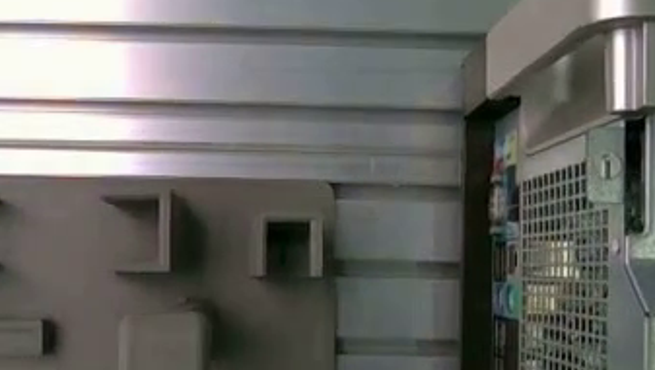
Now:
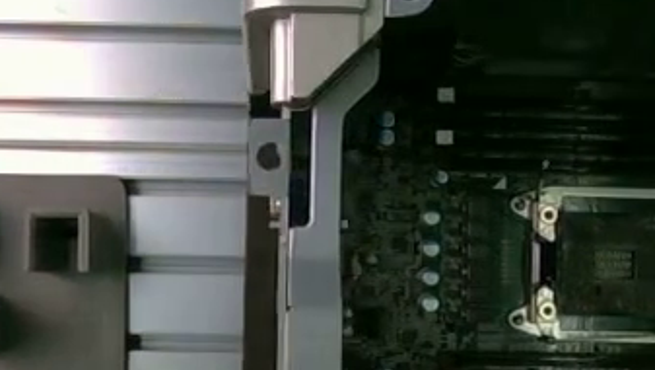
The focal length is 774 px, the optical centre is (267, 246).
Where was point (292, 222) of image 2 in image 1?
[627, 230]
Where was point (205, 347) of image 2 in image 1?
[413, 351]
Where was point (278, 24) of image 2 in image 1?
[619, 33]
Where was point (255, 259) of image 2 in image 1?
[474, 264]
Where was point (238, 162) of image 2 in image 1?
[447, 167]
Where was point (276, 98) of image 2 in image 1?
[616, 107]
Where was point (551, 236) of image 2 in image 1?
out of view
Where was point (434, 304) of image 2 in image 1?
hidden
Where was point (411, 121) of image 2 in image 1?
hidden
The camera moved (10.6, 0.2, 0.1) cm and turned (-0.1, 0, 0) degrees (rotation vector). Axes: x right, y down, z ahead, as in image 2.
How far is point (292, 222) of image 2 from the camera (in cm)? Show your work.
Match in image 1: (627, 230)
Lens distortion: small
Corrected for the turn = (627, 230) rotated by (0.1, 0, 0) degrees = (627, 229)
Parallax in x = 627 - 292 = 335 px
Pixels from centre = 627 - 267 = 360 px
Depth = (focal length * move right - pixels from centre * move ahead) / parallax = (774 * 10.6 - 360 * 0.1) / 335 = (8204.4 - 36) / 335 = 8168.4 / 335 = 24.4 cm
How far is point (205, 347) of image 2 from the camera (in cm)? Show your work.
Match in image 1: (413, 351)
Lens distortion: small
Corrected for the turn = (413, 351) rotated by (0.1, 0, 0) degrees = (413, 350)
Parallax in x = 413 - 205 = 208 px
Pixels from centre = 413 - 267 = 146 px
Depth = (focal length * move right - pixels from centre * move ahead) / parallax = (774 * 10.6 - 146 * 0.1) / 208 = (8204.4 - 14.6) / 208 = 8189.8 / 208 = 39.4 cm
